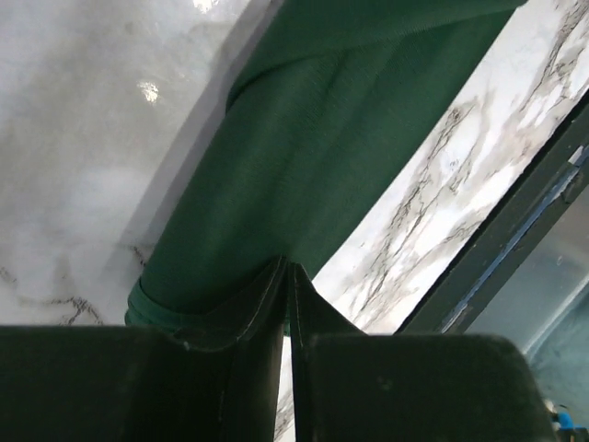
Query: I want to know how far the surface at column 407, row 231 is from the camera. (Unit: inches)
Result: Approximately 8.1 in
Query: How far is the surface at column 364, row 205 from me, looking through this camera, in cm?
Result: Approximately 16.3 cm
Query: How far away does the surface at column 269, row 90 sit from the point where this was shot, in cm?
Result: Approximately 10.9 cm
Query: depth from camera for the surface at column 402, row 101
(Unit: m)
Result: Approximately 0.144 m
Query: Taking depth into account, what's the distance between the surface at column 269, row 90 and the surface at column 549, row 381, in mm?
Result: Approximately 922 mm
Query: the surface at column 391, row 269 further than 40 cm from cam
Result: No
